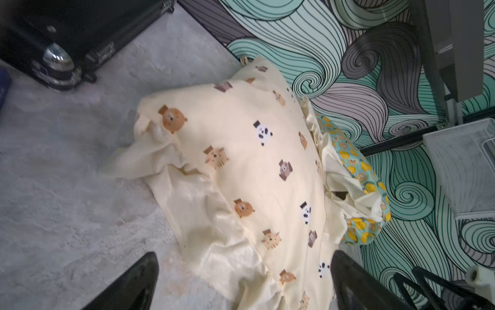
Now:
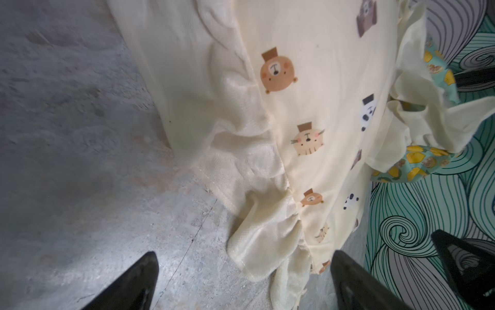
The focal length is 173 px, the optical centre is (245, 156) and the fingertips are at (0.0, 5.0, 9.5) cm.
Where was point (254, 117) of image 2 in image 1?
[234, 232]
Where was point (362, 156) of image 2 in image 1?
[318, 234]
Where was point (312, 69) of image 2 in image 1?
[261, 205]
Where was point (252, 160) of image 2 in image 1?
[238, 258]
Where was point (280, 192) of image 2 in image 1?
[262, 277]
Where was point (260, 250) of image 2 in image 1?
out of view
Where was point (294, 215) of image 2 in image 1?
[277, 293]
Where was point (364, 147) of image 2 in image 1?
[317, 228]
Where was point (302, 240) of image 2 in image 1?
out of view
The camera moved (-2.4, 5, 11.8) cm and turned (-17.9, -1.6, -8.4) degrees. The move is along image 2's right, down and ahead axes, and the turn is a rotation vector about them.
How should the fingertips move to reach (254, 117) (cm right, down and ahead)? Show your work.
Same point in image 1: (234, 232)
Lens distortion: small, but non-square pixels can throw off triangulation
Estimated depth ~ 14.4 cm
Right of the camera ~ 0.8 cm
Down from the camera ~ -3.0 cm
From the fingertips = (right, down, depth) - fingertips = (0.8, -3.0, 14.4) - (0.0, 5.0, 9.5) = (0.8, -8.0, 4.9) cm
If I closed now, would that point be between the fingertips? no
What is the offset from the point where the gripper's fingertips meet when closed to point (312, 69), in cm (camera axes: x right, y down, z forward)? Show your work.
Same point in image 1: (261, 205)
Lens distortion: small, but non-square pixels can throw off triangulation
Estimated depth ~ 13.7 cm
Right of the camera ~ 5.3 cm
Down from the camera ~ -6.4 cm
From the fingertips = (right, down, depth) - fingertips = (5.3, -6.4, 13.7) - (0.0, 5.0, 9.5) = (5.3, -11.4, 4.2) cm
If I closed now, would that point be between the fingertips? no
